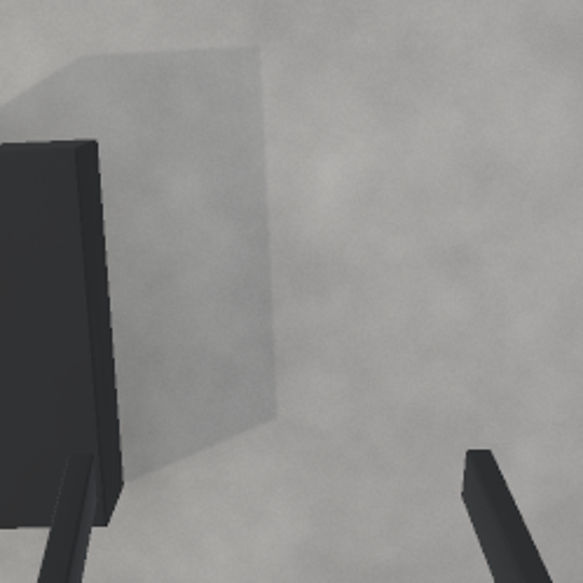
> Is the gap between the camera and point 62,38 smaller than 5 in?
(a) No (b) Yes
(a)
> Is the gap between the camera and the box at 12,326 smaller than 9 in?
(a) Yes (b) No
(b)
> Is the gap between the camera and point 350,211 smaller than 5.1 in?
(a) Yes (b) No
(b)
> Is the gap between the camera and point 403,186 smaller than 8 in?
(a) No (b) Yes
(a)
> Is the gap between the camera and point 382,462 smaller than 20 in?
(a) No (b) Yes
(b)
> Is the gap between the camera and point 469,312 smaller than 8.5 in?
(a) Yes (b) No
(b)
